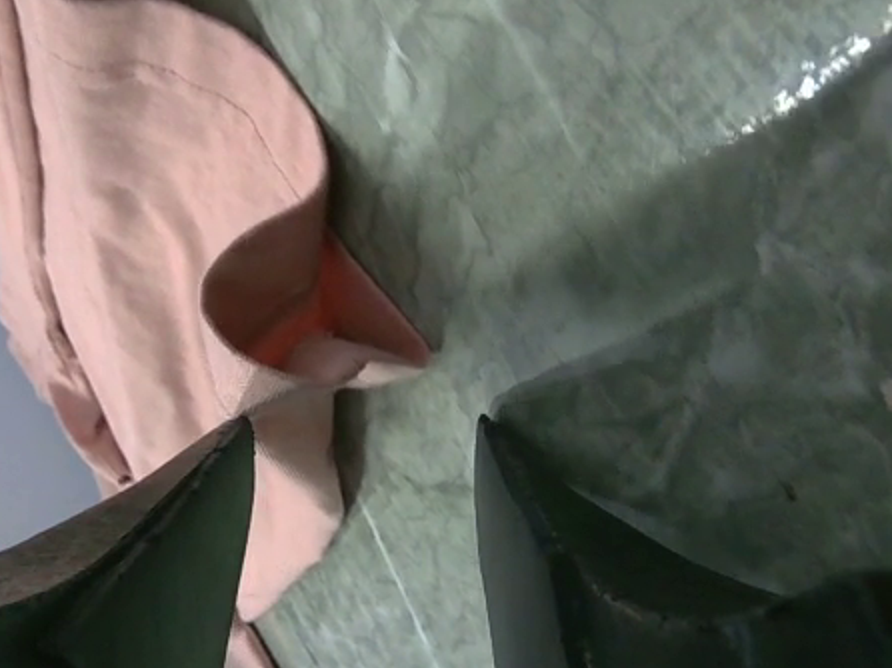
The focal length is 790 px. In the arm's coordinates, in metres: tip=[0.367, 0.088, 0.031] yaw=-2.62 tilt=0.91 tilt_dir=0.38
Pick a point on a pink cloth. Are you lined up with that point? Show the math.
Pink cloth: at (141, 157)
Spot straight below the gripper: (442, 394)
Offset right in the picture ≈ -0.086 m
Offset up in the picture ≈ 0.022 m
Picture right, in the arm's axes = (cos(yaw), sin(yaw)) = (cos(-2.62), sin(-2.62)) = (-0.867, -0.498)
Picture up, in the arm's axes = (-sin(yaw), cos(yaw)) = (0.498, -0.867)
Move = offset right * picture right + offset up * picture up = -0.086 * (-0.867, -0.498) + 0.022 * (0.498, -0.867) = (0.086, 0.024) m
New position = tip + move = (0.367, 0.088) + (0.086, 0.024) = (0.453, 0.112) m
Length of the move = sqrt(0.086^2 + 0.024^2) = 0.089 m
Lined up (within 0.02 m)? 0.089 >= 0.02, so no
